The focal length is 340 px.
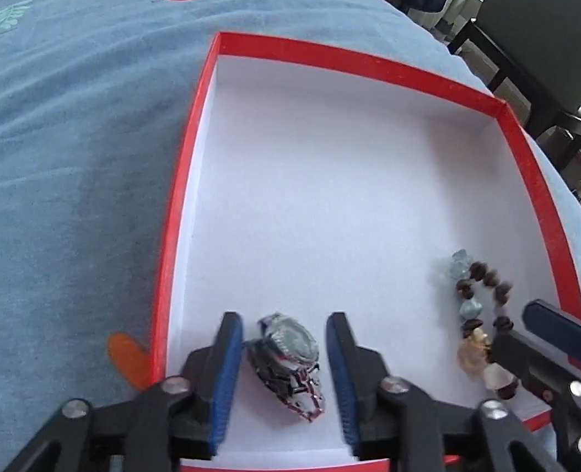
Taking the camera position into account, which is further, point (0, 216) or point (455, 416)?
point (0, 216)

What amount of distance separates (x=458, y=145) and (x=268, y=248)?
0.518 feet

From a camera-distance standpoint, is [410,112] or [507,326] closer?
[507,326]

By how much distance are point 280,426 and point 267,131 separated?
14.6cm

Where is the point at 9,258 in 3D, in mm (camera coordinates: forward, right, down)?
(112, -125, 10)

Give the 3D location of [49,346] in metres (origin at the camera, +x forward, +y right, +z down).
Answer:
(0.103, -0.094, 0.044)

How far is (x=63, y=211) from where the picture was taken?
13.1cm

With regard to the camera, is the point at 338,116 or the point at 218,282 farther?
the point at 338,116

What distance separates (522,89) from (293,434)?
92.3 cm

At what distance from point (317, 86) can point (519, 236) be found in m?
0.158

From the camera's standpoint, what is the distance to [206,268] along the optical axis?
0.138 m

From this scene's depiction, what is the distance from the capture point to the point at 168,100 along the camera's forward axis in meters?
0.179

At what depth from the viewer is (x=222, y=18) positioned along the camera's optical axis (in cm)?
23.5

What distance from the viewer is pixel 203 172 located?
0.160 metres

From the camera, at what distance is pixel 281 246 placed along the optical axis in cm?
15.1

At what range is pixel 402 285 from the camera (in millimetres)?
155

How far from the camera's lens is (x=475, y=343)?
14.1 cm
